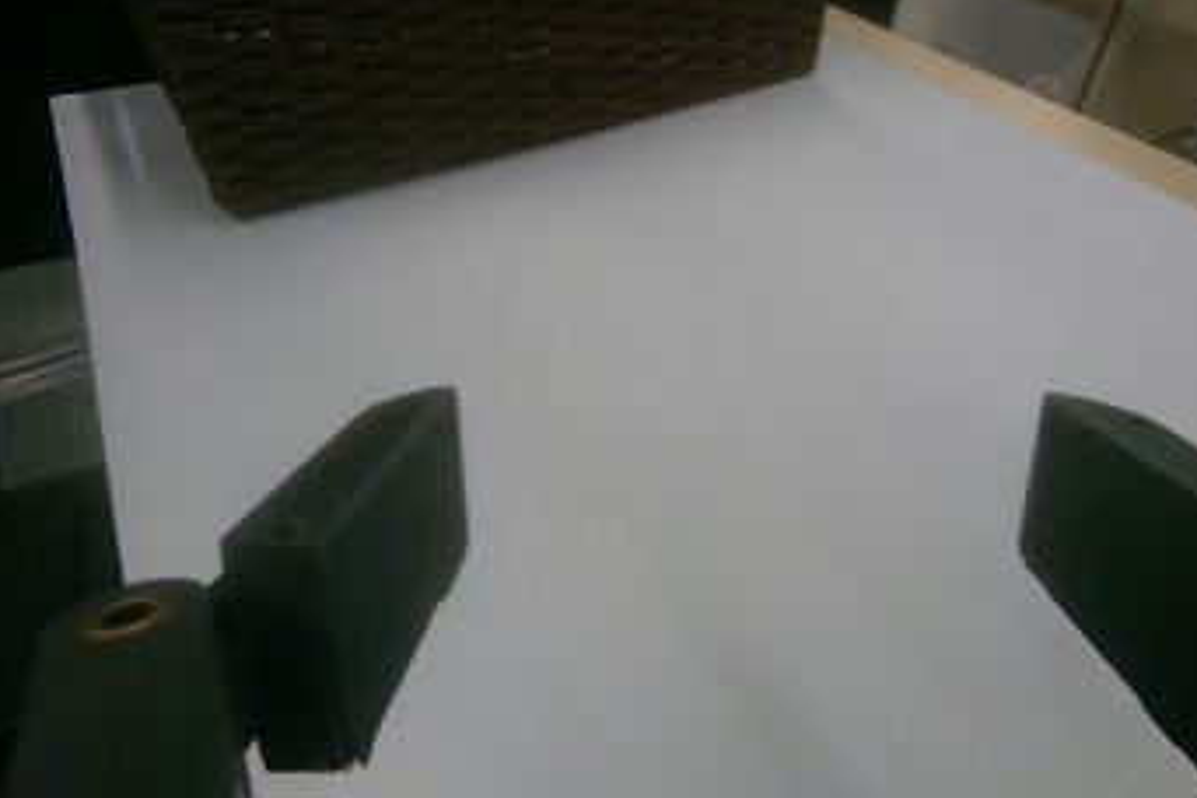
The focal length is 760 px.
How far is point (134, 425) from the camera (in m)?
0.274
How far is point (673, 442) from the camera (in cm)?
27.3
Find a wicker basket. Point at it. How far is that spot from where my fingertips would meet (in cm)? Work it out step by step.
Where the fingertips would meet: pixel (734, 422), depth ≈ 11.2 cm
Wicker basket: pixel (362, 71), depth ≈ 36.0 cm
Forward = object depth − fingertip depth = 36.0 − 11.2 = 24.8 cm
Right of the fingertips ≈ -15.7 cm
Down from the fingertips ≈ -15.2 cm
Distance = √(forward² + right² + down²) = √(24.8² + (-15.7)² + (-15.2)²) = 33.1 cm
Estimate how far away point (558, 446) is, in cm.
27.1
